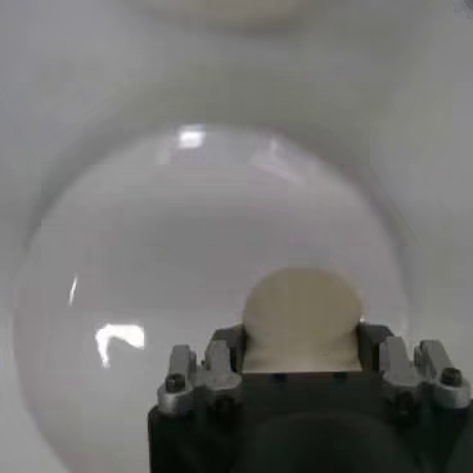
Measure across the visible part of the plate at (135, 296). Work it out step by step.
Real span ≈ 30.9 cm
Edges: (19, 368), (358, 190)
Span in pixels = √((358 − 19)² + (368 − 190)²) = 383 px
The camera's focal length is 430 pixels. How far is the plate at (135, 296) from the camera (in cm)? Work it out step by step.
Depth = focal length × real span ÷ span in pixels = 430 × 30.9 ÷ 383 = 34.7 cm
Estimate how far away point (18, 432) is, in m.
0.343
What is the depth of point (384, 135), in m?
0.389
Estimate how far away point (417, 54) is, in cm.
39.5
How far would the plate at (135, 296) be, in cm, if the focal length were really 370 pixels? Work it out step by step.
Depth = focal length × real span ÷ span in pixels = 370 × 30.9 ÷ 383 = 29.9 cm
